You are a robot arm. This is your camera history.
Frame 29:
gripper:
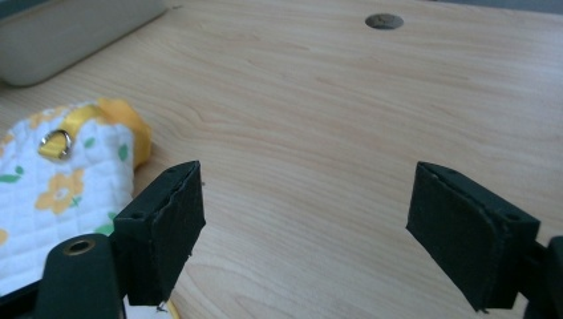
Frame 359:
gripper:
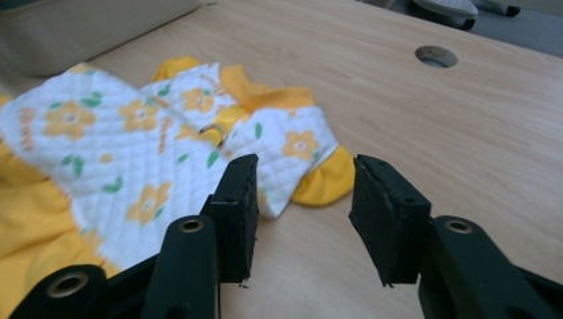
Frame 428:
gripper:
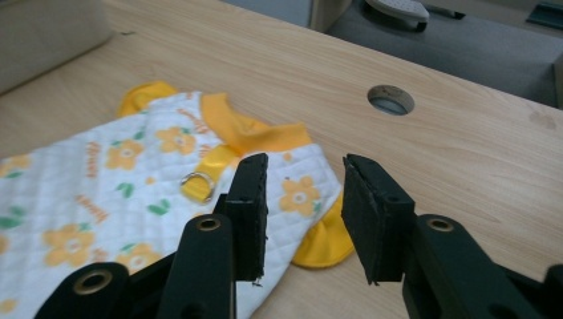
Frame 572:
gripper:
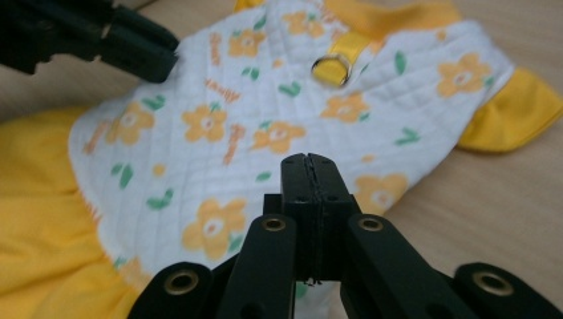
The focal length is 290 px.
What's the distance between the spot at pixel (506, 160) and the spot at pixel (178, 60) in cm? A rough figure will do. The vector from the spot at pixel (506, 160) to the spot at pixel (178, 60) has a length of 21 centimeters.
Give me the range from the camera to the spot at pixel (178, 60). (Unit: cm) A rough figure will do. The range from the camera to the spot at pixel (178, 60) is 20 centimeters.
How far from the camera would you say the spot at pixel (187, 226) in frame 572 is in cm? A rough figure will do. Seen from the camera, the spot at pixel (187, 226) in frame 572 lies at a depth of 13 centimeters.
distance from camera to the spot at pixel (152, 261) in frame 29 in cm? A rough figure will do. The spot at pixel (152, 261) in frame 29 is at a depth of 7 centimeters.
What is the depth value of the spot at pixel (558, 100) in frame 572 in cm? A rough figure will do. The spot at pixel (558, 100) in frame 572 is at a depth of 15 centimeters.
